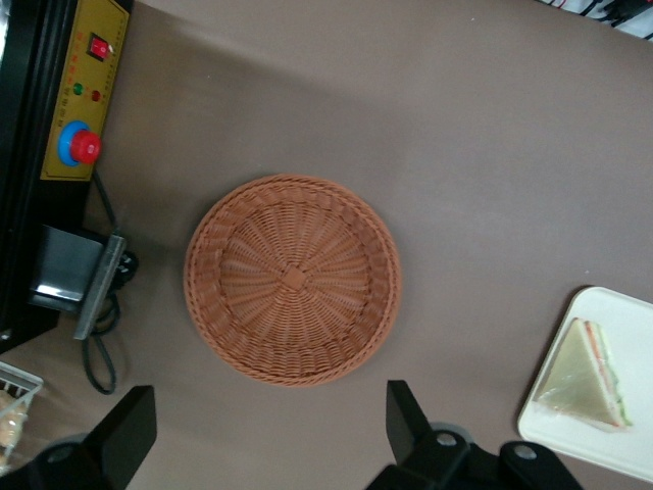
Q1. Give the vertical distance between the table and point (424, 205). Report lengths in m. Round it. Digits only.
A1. 0.00

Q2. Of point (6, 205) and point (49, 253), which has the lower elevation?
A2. point (49, 253)

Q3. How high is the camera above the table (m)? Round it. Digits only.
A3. 0.57

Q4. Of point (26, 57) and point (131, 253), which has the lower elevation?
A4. point (131, 253)

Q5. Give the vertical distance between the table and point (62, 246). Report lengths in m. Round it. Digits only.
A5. 0.07

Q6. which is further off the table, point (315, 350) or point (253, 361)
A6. point (253, 361)

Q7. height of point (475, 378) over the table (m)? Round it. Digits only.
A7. 0.00

